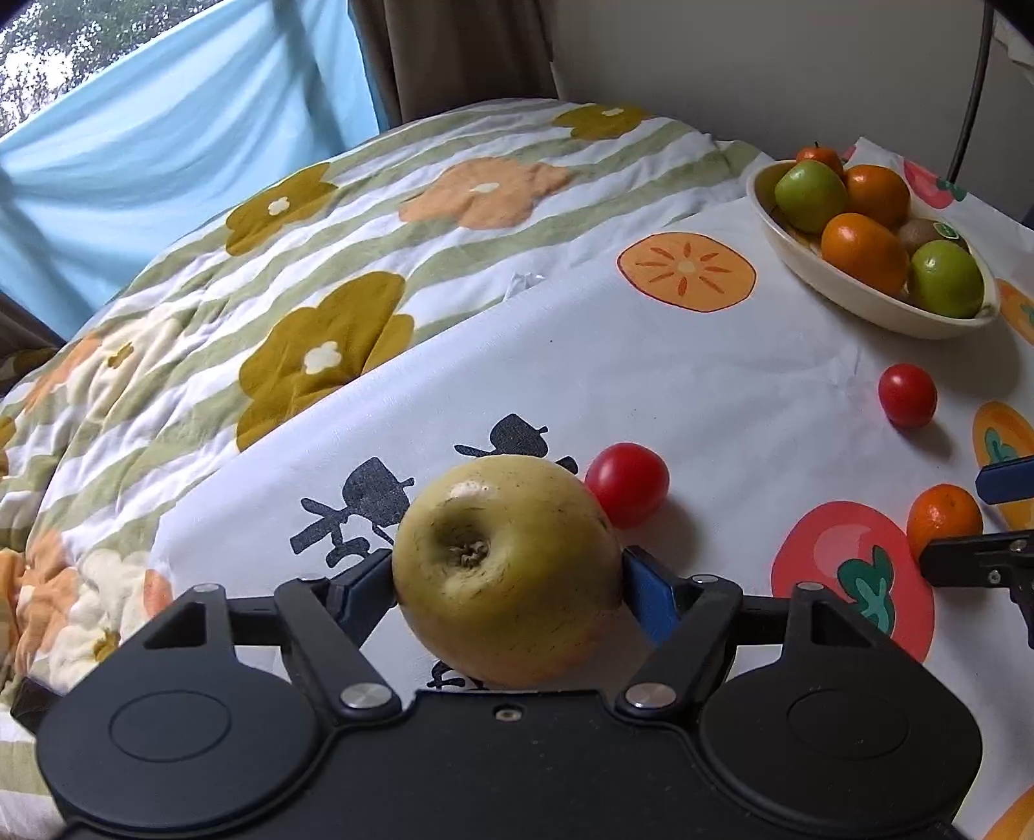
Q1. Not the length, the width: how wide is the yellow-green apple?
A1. 2.4 inches

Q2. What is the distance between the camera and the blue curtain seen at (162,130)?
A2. 32.6 inches

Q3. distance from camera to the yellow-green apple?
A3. 4.4 inches

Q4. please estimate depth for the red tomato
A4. 6.6 inches

